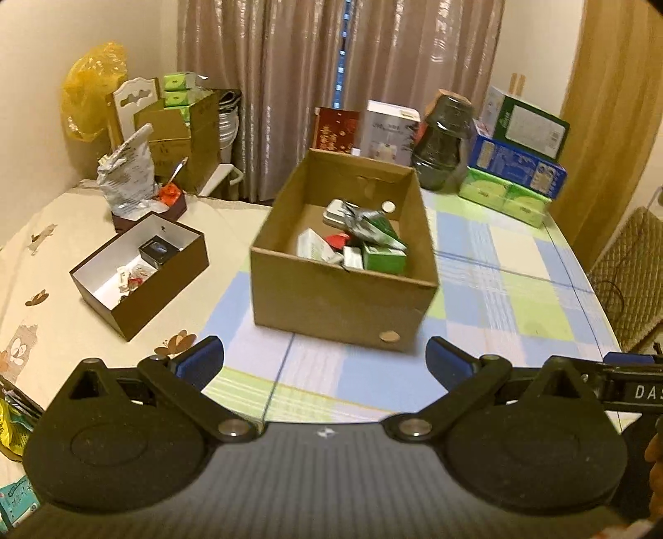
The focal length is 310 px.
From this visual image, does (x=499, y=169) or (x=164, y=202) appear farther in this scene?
(x=164, y=202)

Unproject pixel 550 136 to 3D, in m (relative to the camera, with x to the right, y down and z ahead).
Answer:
(0.571, -0.324, 0.583)

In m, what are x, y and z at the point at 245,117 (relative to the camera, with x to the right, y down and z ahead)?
(-0.474, -0.858, 1.632)

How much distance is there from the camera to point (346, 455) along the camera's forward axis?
53 millimetres

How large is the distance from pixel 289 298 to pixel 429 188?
578mm

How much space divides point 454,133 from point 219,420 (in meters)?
0.773

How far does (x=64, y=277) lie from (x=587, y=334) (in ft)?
4.657

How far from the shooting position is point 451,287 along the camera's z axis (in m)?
0.516

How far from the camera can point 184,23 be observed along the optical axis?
1305 millimetres

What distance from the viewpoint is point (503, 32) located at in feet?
3.471

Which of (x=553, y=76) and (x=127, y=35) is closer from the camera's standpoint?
(x=553, y=76)

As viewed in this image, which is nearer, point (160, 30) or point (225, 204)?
point (225, 204)

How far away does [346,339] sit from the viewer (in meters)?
0.396

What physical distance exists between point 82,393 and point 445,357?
133 millimetres

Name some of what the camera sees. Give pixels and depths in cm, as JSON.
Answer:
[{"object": "crumpled foil bag", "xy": [127, 178], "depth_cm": 94.2}]

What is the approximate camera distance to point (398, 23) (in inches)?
47.67

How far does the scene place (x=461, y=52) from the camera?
1.247 m

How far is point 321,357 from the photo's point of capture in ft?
1.255
